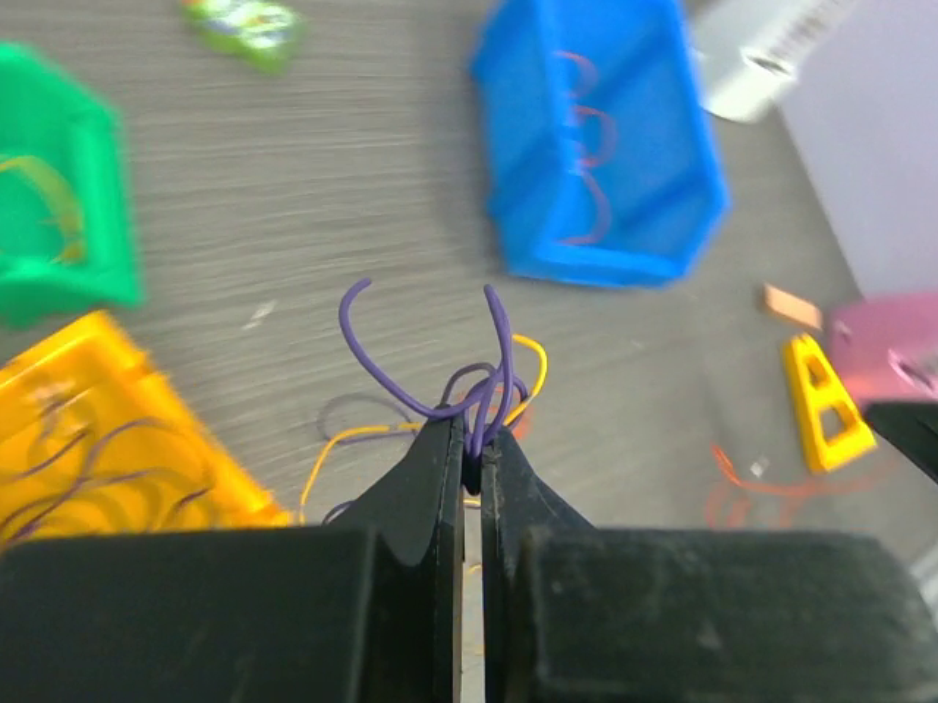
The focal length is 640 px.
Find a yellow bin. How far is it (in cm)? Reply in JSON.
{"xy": [65, 447], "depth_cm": 32.9}
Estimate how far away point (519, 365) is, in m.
0.49
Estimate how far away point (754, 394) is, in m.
0.60
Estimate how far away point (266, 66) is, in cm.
45.1
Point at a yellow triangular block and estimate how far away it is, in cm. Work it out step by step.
Pixel: (821, 394)
Edges: (785, 348), (846, 461)
Size in the image = sqrt((846 - 785)^2 + (461 - 348)^2) = 128 px
Actual size ≈ 12.4 cm
Depth = focal length * actual size / size in the image = 640 * 12.4 / 128 = 62.0 cm
